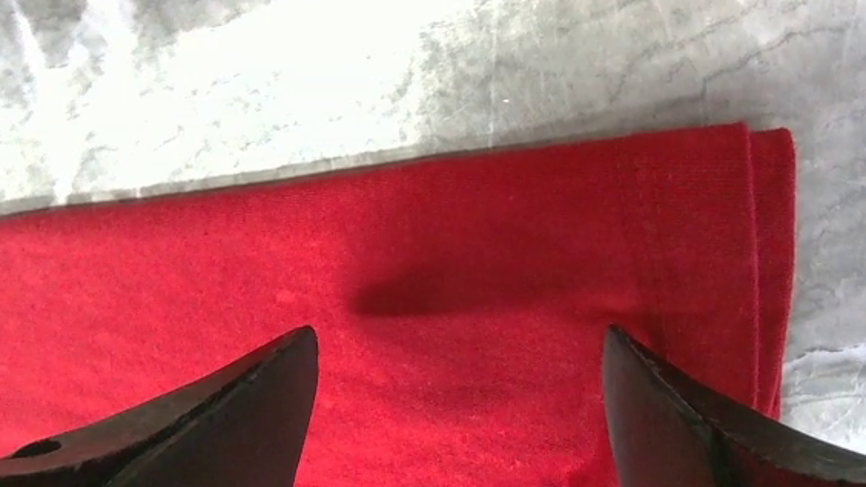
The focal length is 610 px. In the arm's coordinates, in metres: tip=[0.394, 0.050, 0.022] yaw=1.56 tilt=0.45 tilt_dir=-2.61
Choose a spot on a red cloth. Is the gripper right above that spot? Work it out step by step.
Red cloth: pixel (461, 286)
Where the gripper would land: (463, 333)
Offset right in the picture ~ 0.000 m
Offset up in the picture ~ 0.013 m
Picture right, in the arm's axes = (cos(yaw), sin(yaw)) = (cos(1.56), sin(1.56)) = (0.011, 1.000)
Picture up, in the arm's axes = (-sin(yaw), cos(yaw)) = (-1.000, 0.011)
Move = offset right * picture right + offset up * picture up = 0.000 * (0.011, 1.000) + 0.013 * (-1.000, 0.011) = (-0.013, 0.000) m
Target = tip + move = (0.394, 0.050) + (-0.013, 0.000) = (0.381, 0.050) m
Distance to move = sqrt((-0.013)**2 + 0.000**2) = 0.013 m
Lined up (within 0.02 m)? 0.013 < 0.02, so yes
